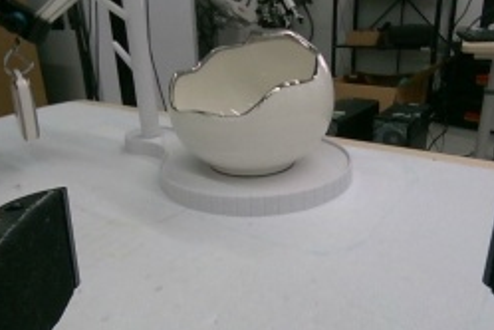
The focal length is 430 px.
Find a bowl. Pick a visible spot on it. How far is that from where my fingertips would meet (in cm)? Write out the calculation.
Where the fingertips would meet: at (268, 211), depth ≈ 11.2 cm
Bowl: at (250, 110), depth ≈ 29.6 cm
Forward = object depth − fingertip depth = 29.6 − 11.2 = 18.4 cm
Right of the fingertips ≈ 0.3 cm
Down from the fingertips ≈ -5.8 cm
Total distance = √(forward² + right² + down²) = √(18.4² + 0.3² + (-5.8)²) = 19.3 cm
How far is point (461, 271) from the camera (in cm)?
23.7
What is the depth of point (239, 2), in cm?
293.4
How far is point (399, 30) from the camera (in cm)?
280.2
